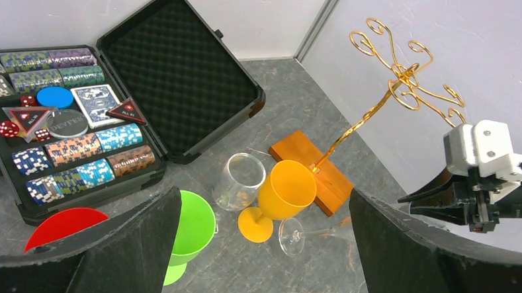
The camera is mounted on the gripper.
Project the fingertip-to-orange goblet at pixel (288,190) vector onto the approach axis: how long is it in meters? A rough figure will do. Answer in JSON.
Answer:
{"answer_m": 0.19}
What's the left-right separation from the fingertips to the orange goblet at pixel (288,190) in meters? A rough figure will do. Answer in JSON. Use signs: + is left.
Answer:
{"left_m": -0.03}
